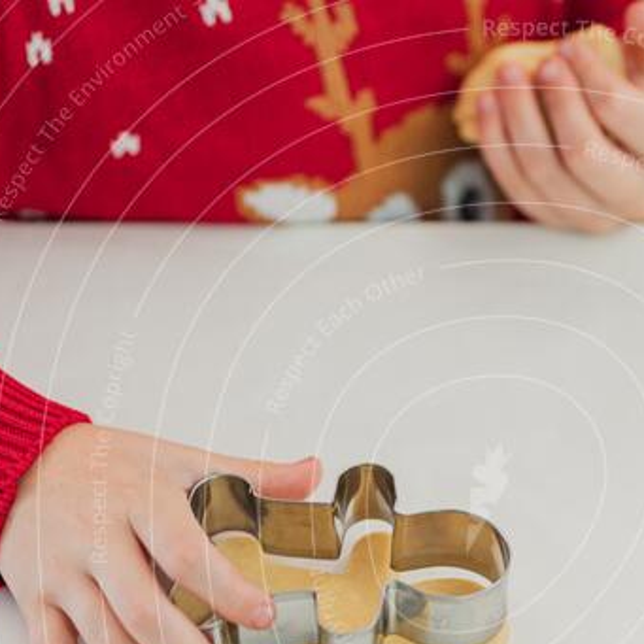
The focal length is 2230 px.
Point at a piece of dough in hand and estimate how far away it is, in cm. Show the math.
Location: (529, 67)
Endpoints: (454, 104), (614, 33)
Size in pixels = √((614 − 454)² + (104 − 33)²) = 175 px
True size ≈ 6.5 cm
Depth = focal length × true size / size in pixels = 2230 × 6.5 / 175 = 82.8 cm
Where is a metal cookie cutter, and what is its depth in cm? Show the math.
Location: (325, 544)
Endpoints: (174, 586), (503, 590)
Size in pixels = √((503 − 174)² + (590 − 586)²) = 329 px
True size ≈ 9.6 cm
Depth = focal length × true size / size in pixels = 2230 × 9.6 / 329 = 65.1 cm
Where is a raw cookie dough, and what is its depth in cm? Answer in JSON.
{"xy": [350, 614], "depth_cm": 64.2}
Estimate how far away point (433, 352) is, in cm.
73.7
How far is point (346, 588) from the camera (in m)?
0.650
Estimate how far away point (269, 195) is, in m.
0.806
